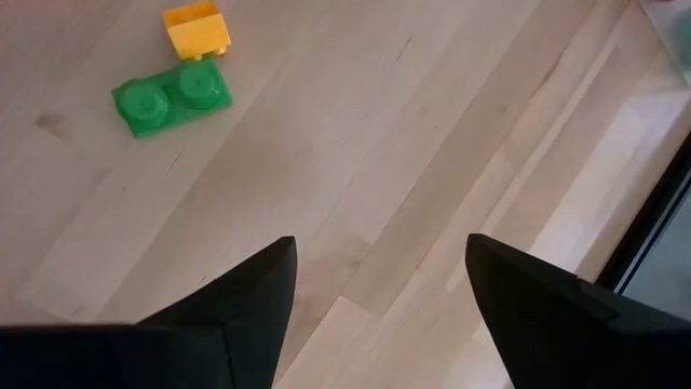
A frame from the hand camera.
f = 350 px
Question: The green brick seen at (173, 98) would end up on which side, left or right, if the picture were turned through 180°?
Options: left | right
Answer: right

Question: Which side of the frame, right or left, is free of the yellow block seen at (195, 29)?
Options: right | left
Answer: right

